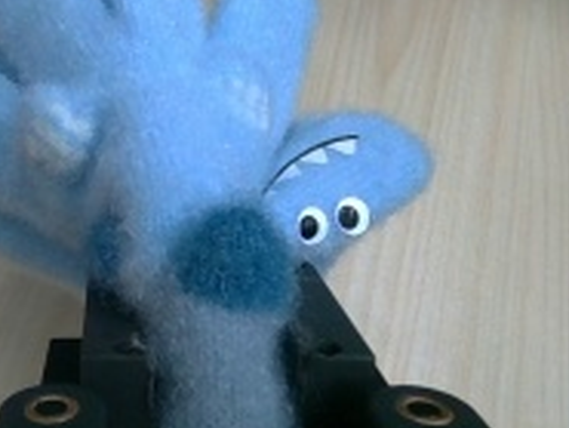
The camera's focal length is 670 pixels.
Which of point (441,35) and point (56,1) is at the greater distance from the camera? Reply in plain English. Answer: In this photo, of point (441,35) and point (56,1), the more distant one is point (441,35).
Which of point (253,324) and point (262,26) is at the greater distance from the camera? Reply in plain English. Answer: In this photo, of point (253,324) and point (262,26), the more distant one is point (262,26).
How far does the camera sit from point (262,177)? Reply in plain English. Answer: From the viewpoint of this photo, point (262,177) is 9.8cm away.
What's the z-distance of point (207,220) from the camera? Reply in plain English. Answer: Measured from the camera, point (207,220) is 8.7cm away.
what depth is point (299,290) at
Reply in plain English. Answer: From the viewpoint of this photo, point (299,290) is 9.5cm away.
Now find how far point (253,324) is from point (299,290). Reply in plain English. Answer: A string stretched from point (299,290) to point (253,324) would measure 1.3cm.
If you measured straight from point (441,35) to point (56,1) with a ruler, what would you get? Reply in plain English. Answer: The segment joining point (441,35) and point (56,1) has a length of 17.0cm.
